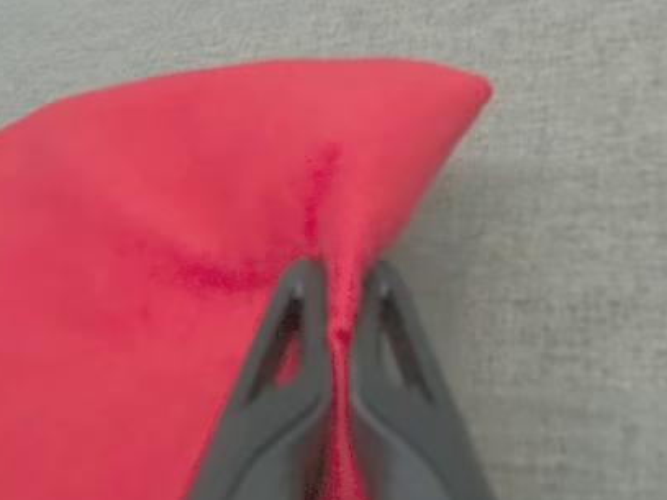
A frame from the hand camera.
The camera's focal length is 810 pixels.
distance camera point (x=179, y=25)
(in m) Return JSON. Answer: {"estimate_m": 0.244}
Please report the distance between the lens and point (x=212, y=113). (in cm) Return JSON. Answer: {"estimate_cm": 14.4}
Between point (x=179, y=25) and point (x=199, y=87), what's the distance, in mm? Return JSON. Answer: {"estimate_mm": 106}
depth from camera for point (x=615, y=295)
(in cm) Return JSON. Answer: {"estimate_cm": 12.6}
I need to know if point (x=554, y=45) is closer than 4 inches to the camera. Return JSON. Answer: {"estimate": false}
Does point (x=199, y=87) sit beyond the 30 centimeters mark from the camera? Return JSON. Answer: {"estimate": false}
